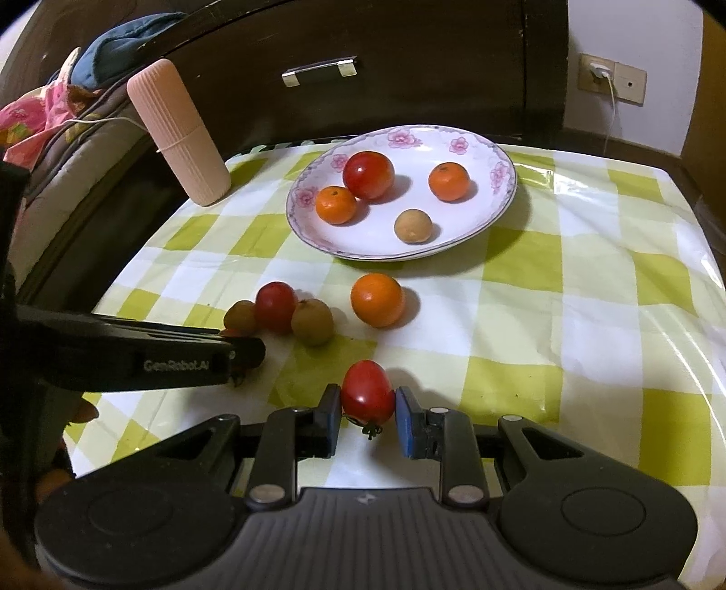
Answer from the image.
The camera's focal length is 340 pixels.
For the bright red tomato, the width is 0.027 metres.
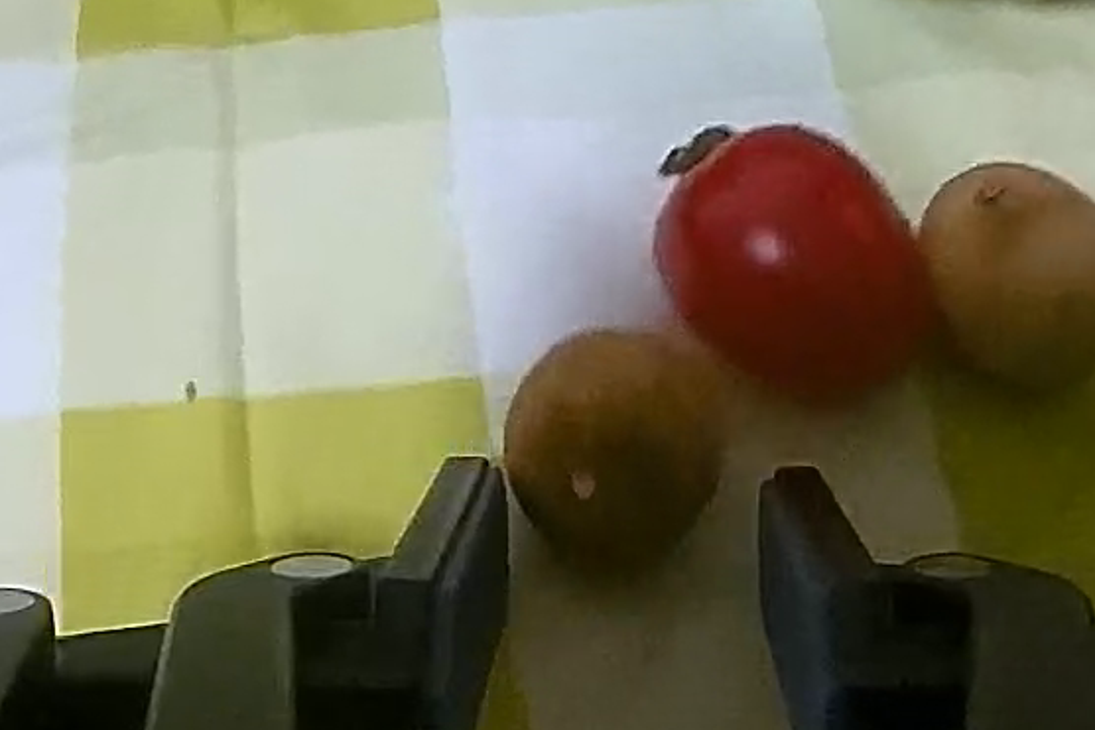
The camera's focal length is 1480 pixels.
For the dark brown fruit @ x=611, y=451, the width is 0.028 metres.
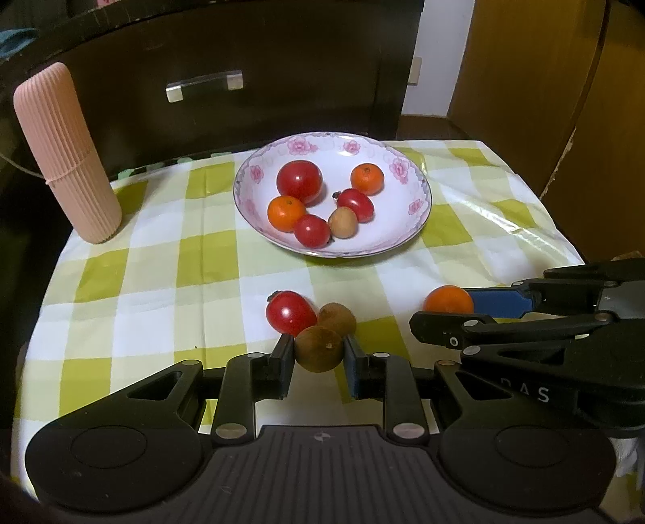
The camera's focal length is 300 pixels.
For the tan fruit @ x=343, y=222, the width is 0.024 metres.
